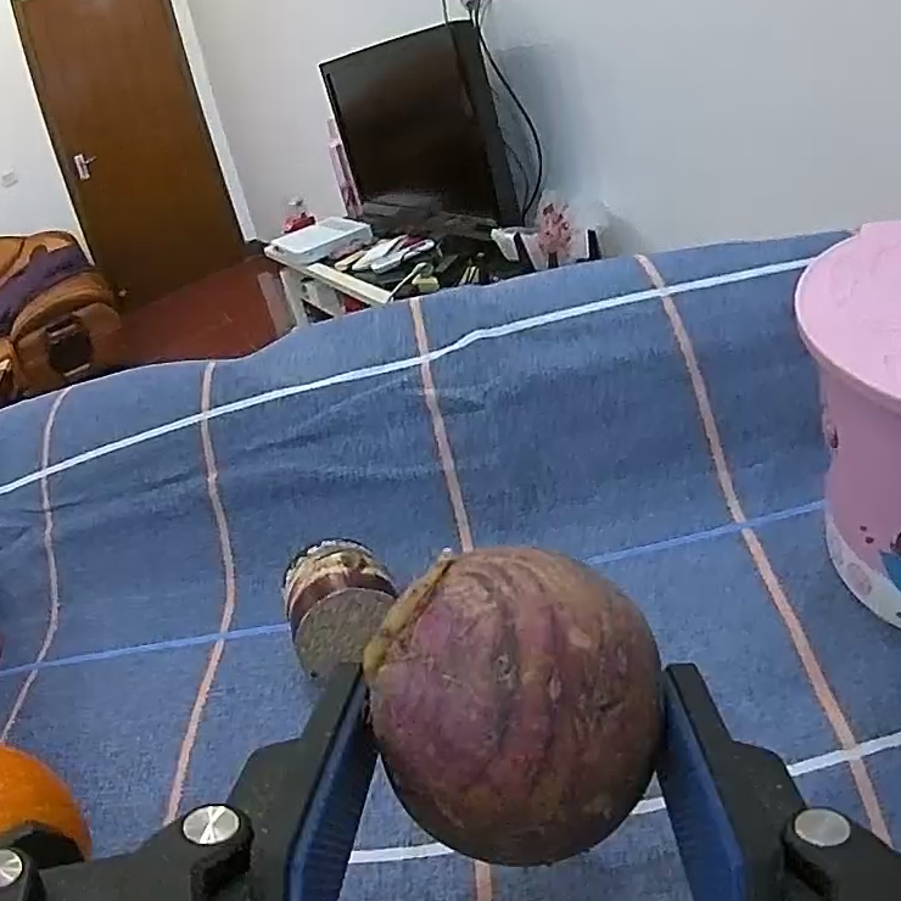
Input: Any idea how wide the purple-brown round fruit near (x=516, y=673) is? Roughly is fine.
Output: About 4 cm.
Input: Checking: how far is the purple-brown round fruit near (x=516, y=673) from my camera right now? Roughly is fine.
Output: About 9 cm.
